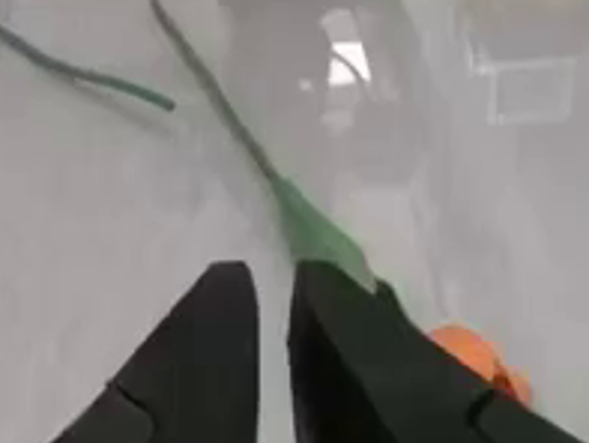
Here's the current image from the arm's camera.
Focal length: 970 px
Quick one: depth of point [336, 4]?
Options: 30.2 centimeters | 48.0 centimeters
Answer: 48.0 centimeters
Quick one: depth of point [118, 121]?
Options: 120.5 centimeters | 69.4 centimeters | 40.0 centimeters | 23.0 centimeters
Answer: 40.0 centimeters
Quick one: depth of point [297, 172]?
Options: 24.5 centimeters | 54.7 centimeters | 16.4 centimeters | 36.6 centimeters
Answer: 36.6 centimeters
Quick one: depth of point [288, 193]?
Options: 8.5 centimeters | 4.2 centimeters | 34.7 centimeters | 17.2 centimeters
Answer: 34.7 centimeters
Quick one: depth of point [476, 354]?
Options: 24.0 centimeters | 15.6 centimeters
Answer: 24.0 centimeters
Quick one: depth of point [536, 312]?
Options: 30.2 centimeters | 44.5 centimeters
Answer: 30.2 centimeters
